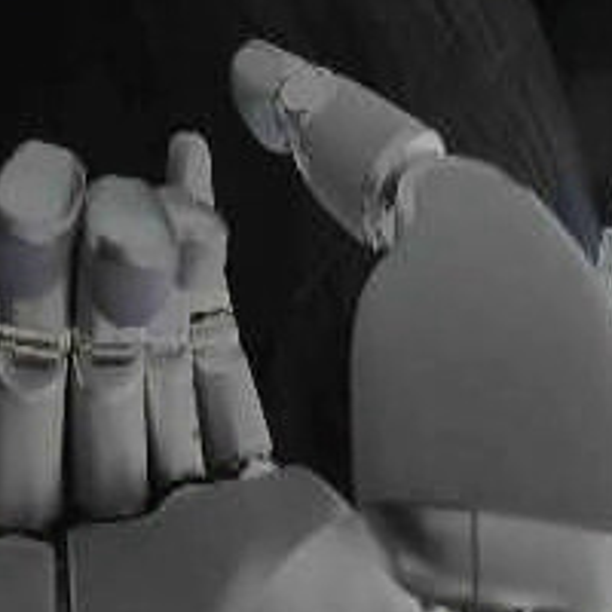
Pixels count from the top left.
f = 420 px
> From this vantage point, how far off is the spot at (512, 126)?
172.6 centimeters.
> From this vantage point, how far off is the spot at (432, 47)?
124.2 centimeters.
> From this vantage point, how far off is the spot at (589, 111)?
273.5 centimeters.
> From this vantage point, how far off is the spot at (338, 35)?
92.5 centimeters.
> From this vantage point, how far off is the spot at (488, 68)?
157.0 centimeters.
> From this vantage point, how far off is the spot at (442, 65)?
127.5 centimeters.
